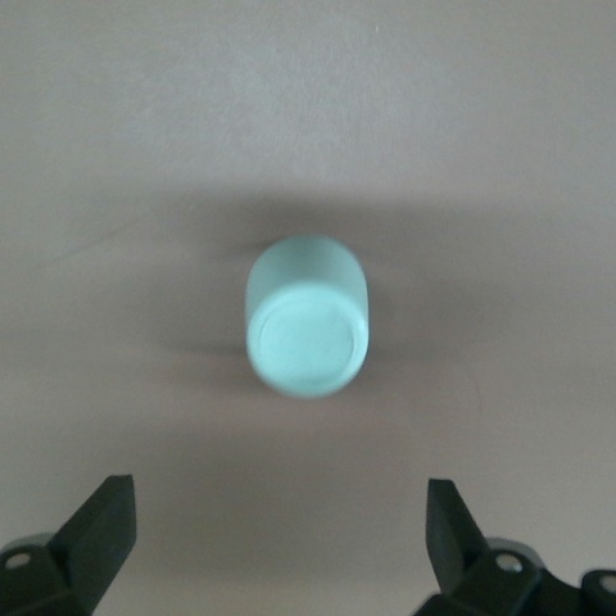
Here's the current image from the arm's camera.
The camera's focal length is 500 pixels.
Input: Give your best guess for how wide the light blue cup at (x=306, y=302) is. Give it in centimeters. Return JSON.
Output: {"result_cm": 5.7}
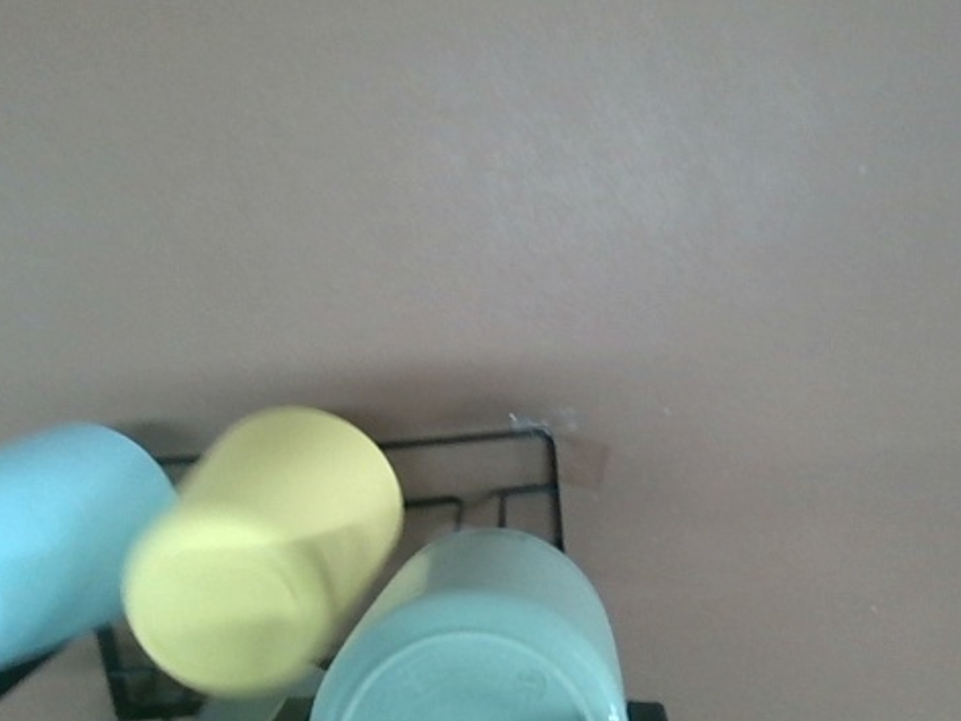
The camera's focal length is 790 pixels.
Input: Give your best guess for how wide the yellow cup at (x=243, y=583) is. Give it in centimeters. Return JSON.
Output: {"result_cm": 6.0}
